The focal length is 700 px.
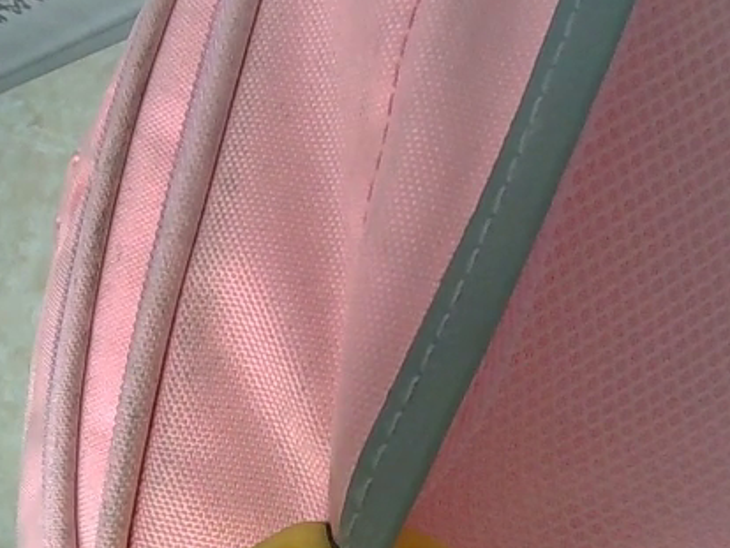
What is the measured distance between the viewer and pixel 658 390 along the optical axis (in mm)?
120

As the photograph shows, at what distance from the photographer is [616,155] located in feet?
0.395

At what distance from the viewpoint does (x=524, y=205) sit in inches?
3.09

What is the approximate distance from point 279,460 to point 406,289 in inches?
1.68

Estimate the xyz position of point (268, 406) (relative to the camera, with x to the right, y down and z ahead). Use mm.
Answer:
(-17, 23, 120)

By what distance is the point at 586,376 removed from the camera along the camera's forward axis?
12.1 centimetres

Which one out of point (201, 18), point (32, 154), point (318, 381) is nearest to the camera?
point (318, 381)

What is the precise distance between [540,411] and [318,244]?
0.048 metres

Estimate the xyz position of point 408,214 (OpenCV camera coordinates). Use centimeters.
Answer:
(0.6, -0.9, 10.0)

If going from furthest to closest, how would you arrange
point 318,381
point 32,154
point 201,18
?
1. point 32,154
2. point 201,18
3. point 318,381

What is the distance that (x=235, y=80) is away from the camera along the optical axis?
0.124m

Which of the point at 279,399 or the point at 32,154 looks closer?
the point at 279,399

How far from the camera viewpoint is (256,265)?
0.398 feet

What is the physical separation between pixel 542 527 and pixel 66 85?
59.4 cm

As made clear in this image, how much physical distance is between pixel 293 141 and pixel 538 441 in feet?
0.223

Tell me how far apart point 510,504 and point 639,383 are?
31 mm

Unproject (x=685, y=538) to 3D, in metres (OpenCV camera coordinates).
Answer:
(0.056, 0.046, 0.119)

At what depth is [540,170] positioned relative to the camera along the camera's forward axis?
7.8cm

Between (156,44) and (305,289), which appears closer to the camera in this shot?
(305,289)

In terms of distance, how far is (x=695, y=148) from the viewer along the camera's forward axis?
0.121m

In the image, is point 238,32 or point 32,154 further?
point 32,154

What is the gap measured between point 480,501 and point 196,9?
4.32 inches

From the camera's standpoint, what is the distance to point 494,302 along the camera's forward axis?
3.10 inches
